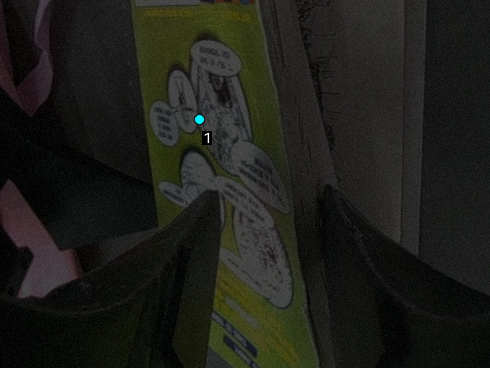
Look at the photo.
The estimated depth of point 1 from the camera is 7in.
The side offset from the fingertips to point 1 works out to 1in left.
